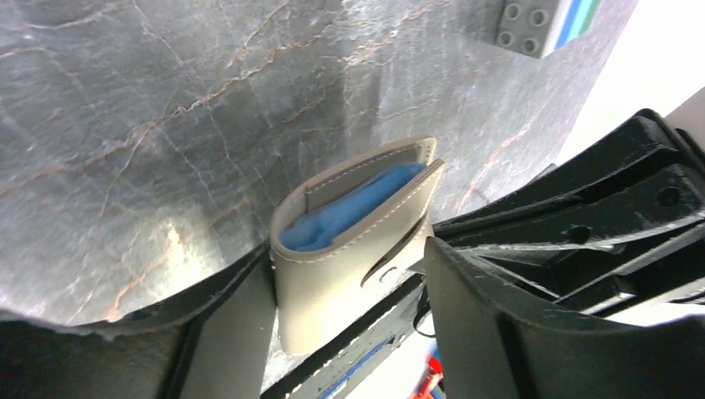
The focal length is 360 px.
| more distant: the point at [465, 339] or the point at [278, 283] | point at [278, 283] |
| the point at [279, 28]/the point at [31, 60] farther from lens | point at [279, 28] |
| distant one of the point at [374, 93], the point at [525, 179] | point at [525, 179] |
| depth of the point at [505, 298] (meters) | 0.08 |
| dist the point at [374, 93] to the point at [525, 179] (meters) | 0.41 |
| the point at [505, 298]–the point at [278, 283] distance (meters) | 0.08 |
